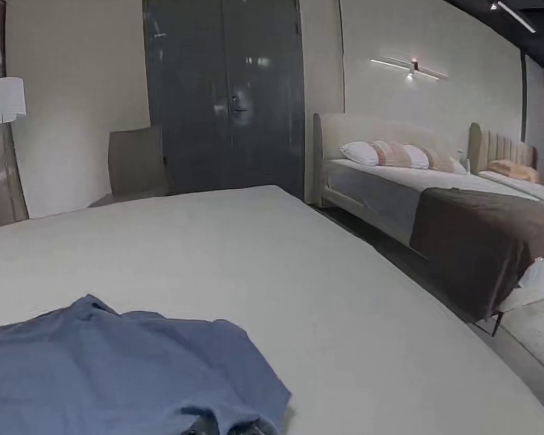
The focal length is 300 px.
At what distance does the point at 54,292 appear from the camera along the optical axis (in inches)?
17.32

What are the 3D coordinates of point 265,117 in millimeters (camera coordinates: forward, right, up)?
(2799, -40, 971)

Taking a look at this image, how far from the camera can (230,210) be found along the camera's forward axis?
0.936 metres

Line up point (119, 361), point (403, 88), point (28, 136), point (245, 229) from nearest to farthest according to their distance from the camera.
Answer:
point (119, 361)
point (245, 229)
point (28, 136)
point (403, 88)

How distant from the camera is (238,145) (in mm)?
2797

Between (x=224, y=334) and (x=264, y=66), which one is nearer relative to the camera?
(x=224, y=334)

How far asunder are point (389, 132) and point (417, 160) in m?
0.441

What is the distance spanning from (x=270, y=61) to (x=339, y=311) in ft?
9.131

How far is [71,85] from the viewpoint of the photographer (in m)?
2.136

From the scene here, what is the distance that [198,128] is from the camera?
2.642 m

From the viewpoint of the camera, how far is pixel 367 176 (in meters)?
2.185

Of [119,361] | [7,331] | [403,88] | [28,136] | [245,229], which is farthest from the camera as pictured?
[403,88]

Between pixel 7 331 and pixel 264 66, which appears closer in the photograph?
pixel 7 331

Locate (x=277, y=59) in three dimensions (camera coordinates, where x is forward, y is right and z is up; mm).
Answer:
(2673, 92, 1546)

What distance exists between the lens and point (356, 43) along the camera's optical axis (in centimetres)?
279.6

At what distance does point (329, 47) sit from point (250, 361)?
126.05 inches

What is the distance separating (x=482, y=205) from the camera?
1.304m

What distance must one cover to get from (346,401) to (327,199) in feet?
8.742

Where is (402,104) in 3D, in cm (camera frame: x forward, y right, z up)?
(311.4, 148.2, 133.7)

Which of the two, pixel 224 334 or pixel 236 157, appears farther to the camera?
pixel 236 157

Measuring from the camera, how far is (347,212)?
2.686 metres

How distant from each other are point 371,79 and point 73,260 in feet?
10.652

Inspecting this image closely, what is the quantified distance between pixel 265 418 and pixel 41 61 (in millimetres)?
3189
